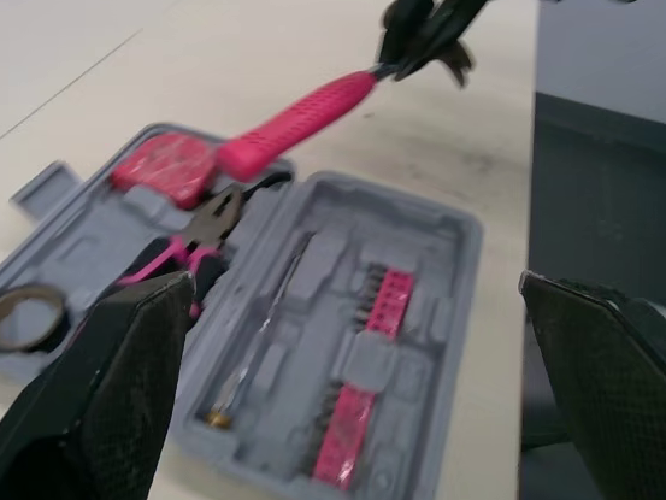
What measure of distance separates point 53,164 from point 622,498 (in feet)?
1.021

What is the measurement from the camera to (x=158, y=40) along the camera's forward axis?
1.501 ft

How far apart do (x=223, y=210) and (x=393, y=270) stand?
114mm

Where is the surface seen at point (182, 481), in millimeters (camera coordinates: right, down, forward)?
(-67, 103, 209)

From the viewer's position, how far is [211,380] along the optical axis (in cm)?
22.4

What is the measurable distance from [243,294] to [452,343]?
11.4 cm

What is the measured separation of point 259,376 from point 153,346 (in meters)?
0.166

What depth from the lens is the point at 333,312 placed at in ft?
0.866

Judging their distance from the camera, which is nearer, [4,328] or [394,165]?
[4,328]

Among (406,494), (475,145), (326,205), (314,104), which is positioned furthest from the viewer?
(475,145)

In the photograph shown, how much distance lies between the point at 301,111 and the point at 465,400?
17.2 cm

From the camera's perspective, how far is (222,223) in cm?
29.2

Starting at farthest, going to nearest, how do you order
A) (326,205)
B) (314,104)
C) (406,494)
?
(326,205)
(314,104)
(406,494)

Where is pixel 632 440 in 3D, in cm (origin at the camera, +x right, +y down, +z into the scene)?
(4.3, 2.7, 6.9)

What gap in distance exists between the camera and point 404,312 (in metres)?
0.266

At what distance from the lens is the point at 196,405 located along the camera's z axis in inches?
8.43

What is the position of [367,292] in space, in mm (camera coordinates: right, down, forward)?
(20, 24, 273)

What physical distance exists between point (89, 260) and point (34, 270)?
0.096 feet

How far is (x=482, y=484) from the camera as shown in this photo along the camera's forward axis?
0.732 ft

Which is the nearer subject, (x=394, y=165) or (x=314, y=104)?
(x=314, y=104)

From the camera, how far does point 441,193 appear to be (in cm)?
35.0

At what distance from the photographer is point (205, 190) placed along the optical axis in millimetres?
314

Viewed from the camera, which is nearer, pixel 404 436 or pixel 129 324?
pixel 129 324
